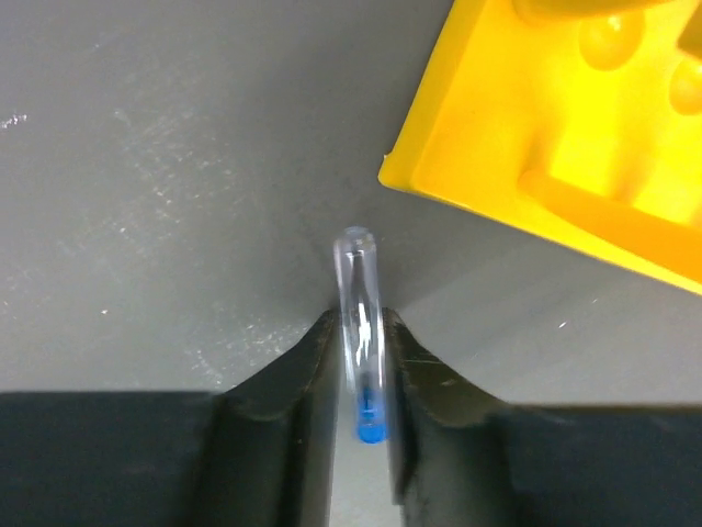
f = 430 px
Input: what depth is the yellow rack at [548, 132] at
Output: Approximately 11.6 centimeters
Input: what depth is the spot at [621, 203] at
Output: Approximately 12.9 centimeters
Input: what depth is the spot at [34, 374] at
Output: Approximately 14.6 centimeters
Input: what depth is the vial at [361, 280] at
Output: Approximately 14.4 centimeters
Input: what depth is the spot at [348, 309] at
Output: Approximately 14.7 centimeters
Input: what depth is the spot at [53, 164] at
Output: Approximately 11.9 centimeters
